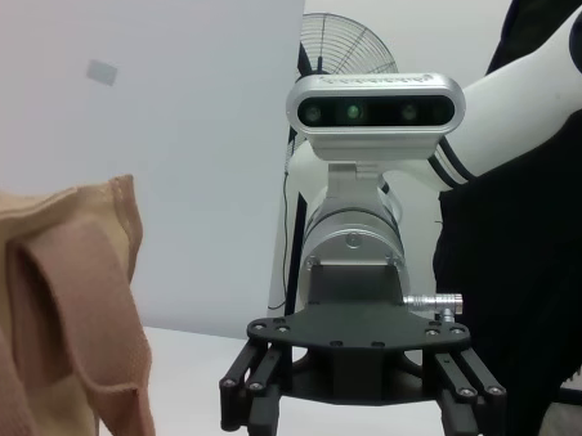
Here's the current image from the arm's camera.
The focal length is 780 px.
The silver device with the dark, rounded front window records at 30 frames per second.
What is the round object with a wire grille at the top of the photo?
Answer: A fan
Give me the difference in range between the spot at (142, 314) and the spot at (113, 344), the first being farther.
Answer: 584 millimetres
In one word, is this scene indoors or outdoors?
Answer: Indoors
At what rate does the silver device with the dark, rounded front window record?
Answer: It records at 30 frames per second.
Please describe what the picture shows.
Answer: The picture shows a robot arm with a dark gripper and a silver camera mounted on it, with a tan cloth at the left and a fan in the background.
